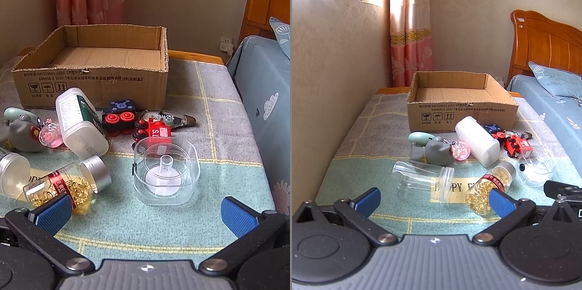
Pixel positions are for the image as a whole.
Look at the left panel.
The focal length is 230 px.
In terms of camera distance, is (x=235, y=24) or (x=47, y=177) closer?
(x=47, y=177)

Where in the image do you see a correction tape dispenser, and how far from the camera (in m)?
(174, 118), 0.357 m

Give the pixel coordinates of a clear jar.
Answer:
(10,169)

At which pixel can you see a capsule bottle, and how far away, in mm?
(68, 184), 225 mm

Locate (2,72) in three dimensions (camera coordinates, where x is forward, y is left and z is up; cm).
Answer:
(46.7, 34.7, 17.6)

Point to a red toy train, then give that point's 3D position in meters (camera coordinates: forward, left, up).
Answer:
(155, 129), at (0.312, -0.014, 0.021)

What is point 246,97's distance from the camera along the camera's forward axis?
1086 mm

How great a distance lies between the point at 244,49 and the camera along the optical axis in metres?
1.135

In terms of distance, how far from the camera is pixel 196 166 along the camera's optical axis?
0.305m

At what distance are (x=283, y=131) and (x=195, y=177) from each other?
2.030 ft

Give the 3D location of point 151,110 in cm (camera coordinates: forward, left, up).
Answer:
(37.3, -1.0, 5.6)

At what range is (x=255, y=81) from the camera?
0.993 metres

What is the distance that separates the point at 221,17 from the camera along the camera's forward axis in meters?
1.250

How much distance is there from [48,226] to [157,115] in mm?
278

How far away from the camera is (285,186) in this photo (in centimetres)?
66.9

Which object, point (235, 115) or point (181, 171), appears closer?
point (181, 171)

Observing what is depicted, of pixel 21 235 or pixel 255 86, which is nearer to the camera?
pixel 21 235

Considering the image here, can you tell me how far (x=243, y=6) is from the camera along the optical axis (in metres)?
1.168

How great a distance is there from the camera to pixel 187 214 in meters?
0.254

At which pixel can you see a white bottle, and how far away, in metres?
(80, 123), 0.259 metres

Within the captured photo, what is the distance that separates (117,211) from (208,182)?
0.121 meters

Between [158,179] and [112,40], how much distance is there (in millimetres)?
389

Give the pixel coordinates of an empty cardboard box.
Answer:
(93, 66)
